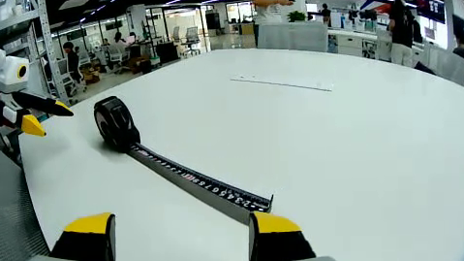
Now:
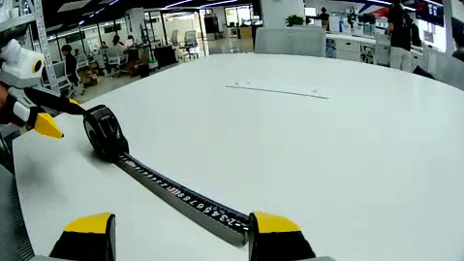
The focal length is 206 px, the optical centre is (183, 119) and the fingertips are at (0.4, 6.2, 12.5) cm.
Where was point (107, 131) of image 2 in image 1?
[119, 121]
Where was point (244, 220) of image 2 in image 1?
[259, 202]
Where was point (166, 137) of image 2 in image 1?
[175, 127]
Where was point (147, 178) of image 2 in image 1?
[161, 165]
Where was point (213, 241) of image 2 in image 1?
[228, 223]
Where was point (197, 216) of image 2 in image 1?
[212, 200]
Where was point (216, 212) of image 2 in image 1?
[231, 195]
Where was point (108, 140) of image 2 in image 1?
[120, 130]
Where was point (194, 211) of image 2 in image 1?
[209, 194]
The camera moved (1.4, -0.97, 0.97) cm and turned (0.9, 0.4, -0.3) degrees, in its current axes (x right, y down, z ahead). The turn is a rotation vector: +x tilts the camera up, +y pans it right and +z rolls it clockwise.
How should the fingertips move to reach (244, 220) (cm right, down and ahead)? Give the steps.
Match in image 1: (259, 202)
Lens distortion: too large to triangulate
Estimated depth ~ 16.4 cm
Right of the camera ~ 5.5 cm
Down from the camera ~ 9.2 cm
From the fingertips = (right, down, depth) - fingertips = (5.5, 9.2, 16.4) - (0.4, 6.2, 12.5) = (5.1, 3.0, 3.9) cm
Is that point where the fingertips would close? no
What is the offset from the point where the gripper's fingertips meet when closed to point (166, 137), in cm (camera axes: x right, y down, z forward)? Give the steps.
Match in image 1: (175, 127)
Lens distortion: small
With the camera's turn undone = (175, 127) rotated by (-0.9, -0.4, 0.3) degrees = (174, 130)
Parallax in x = 174 - 166 = 8 px, too small to triangulate
Estimated depth ~ 36.6 cm
Right of the camera ~ -3.2 cm
Down from the camera ~ 3.2 cm
From the fingertips = (right, down, depth) - fingertips = (-3.2, 3.2, 36.6) - (0.4, 6.2, 12.5) = (-3.6, -3.0, 24.1) cm
Is that point where the fingertips would close? no
